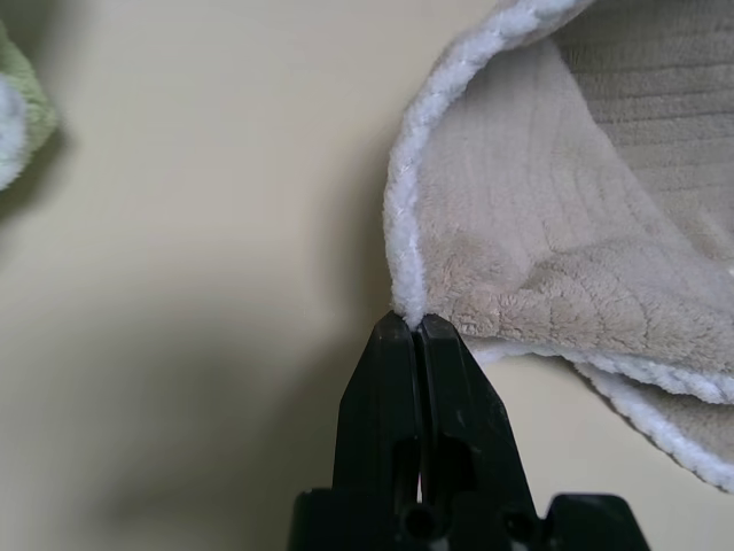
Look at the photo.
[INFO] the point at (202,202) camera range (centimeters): 15.5
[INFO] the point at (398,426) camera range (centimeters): 8.0
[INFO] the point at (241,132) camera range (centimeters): 17.4
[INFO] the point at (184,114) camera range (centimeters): 17.0
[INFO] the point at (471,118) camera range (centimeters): 14.7
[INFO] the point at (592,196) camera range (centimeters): 16.5
